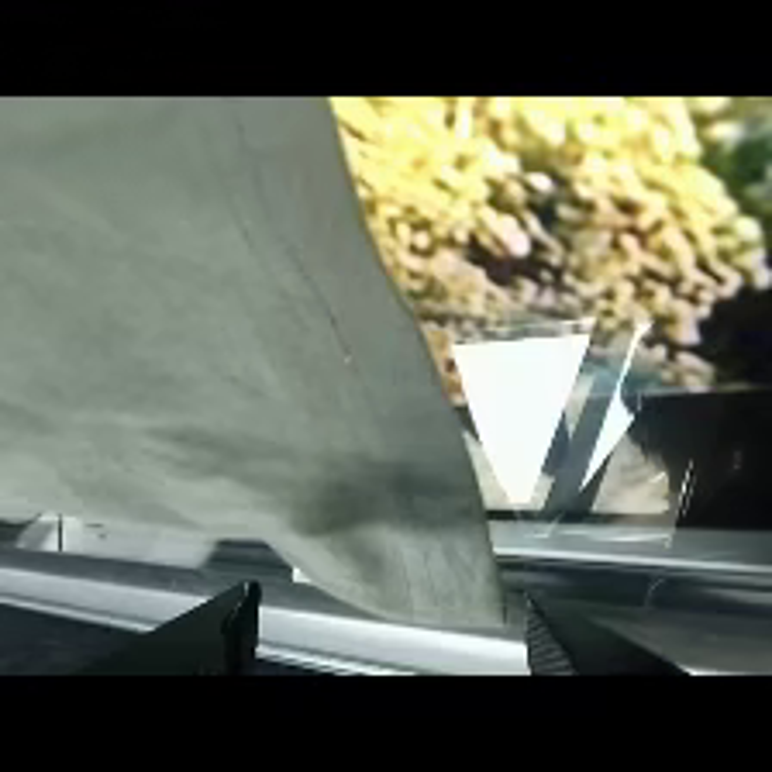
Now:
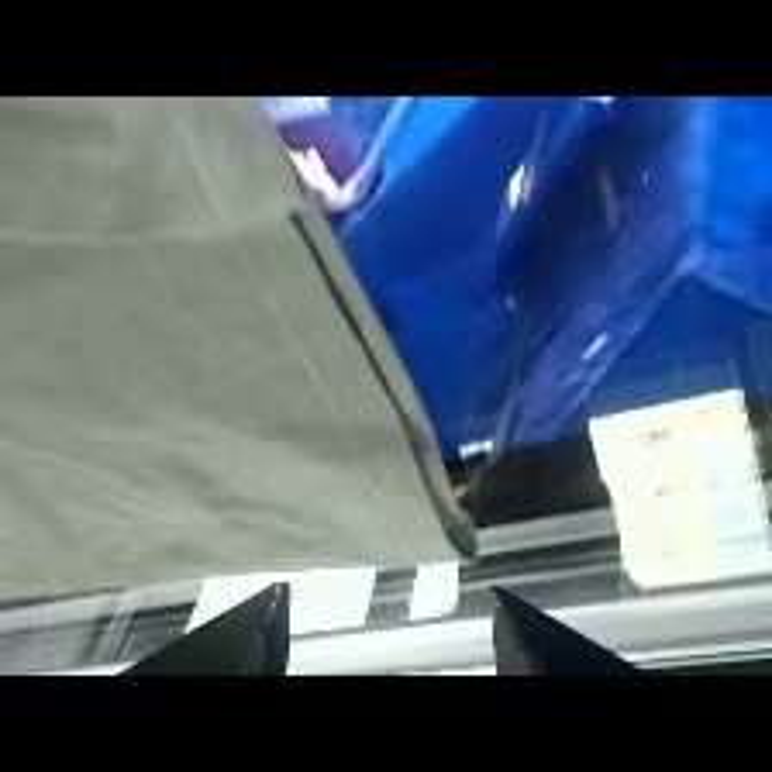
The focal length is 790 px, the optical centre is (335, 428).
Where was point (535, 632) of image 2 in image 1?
on the gripper
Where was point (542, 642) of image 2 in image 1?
on the gripper
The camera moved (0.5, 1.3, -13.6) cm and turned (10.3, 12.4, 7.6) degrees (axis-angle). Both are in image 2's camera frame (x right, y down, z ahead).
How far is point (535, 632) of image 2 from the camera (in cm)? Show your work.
Match in image 1: it moves with the camera, so can't triangulate
Depth by eye ≈ 15.8 cm
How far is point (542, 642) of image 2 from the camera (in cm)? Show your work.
Match in image 1: it moves with the camera, so can't triangulate
Depth by eye ≈ 15.2 cm
